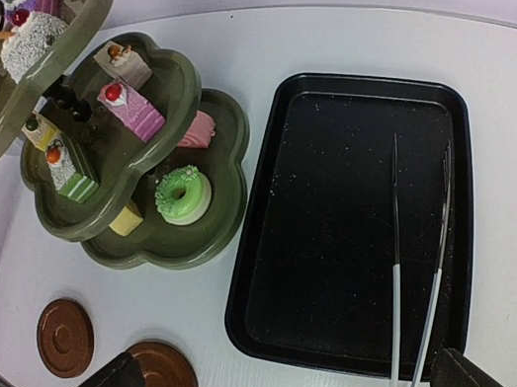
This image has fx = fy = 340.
Operator: From the camera's view, which way, left or right, would the gripper need to slide to meet the pink slice at pixel x=131, y=110?
Robot: Left
Operator: If the items were listed from top to bottom as they appear in the image, would the pink slice at pixel x=131, y=110 come after the green doughnut at pixel x=183, y=193?
Robot: No
Operator: A scan reads the image's pixels row by row starting from the top. Which does it reach first, the pink slice at pixel x=131, y=110 or the green doughnut at pixel x=183, y=193?
Robot: The pink slice
Operator: To make more packing room between the gripper and the pink slice at pixel x=131, y=110, which direction should the pink slice at pixel x=131, y=110 be pushed, as seen from the camera, right or left?
Robot: Left
